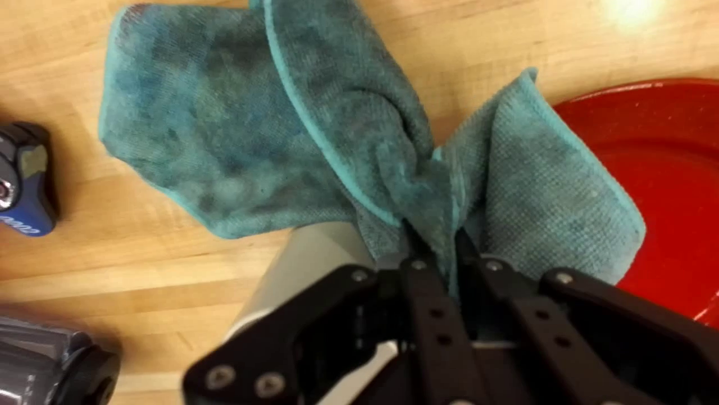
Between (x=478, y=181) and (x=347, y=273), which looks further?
(x=478, y=181)

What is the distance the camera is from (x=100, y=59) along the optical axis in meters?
0.258

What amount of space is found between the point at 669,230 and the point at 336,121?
0.224 meters

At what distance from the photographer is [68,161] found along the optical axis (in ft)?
0.983

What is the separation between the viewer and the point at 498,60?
229mm

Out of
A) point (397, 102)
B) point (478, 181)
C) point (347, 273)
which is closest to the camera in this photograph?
point (347, 273)

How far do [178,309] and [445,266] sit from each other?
305mm

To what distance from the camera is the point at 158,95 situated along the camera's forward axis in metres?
0.248

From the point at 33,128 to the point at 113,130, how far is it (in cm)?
7.2

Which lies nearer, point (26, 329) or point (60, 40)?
point (60, 40)

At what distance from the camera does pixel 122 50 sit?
228 millimetres

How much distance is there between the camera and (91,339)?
1.307 feet

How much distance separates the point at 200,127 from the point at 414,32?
140 millimetres

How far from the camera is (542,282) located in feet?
0.401

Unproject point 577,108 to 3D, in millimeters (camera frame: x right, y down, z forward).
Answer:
(118, -52, 224)

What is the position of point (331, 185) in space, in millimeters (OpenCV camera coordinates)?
(-18, -12, 253)

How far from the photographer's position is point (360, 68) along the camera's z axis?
179 millimetres

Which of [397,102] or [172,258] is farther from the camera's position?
[172,258]

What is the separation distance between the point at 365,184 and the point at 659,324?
9.9 cm

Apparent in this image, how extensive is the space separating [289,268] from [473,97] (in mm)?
143

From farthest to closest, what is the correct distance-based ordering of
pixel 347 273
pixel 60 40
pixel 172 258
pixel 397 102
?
pixel 172 258 → pixel 60 40 → pixel 397 102 → pixel 347 273

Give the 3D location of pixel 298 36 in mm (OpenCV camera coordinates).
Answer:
(-26, -71, 174)

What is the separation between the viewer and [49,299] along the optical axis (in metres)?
0.377
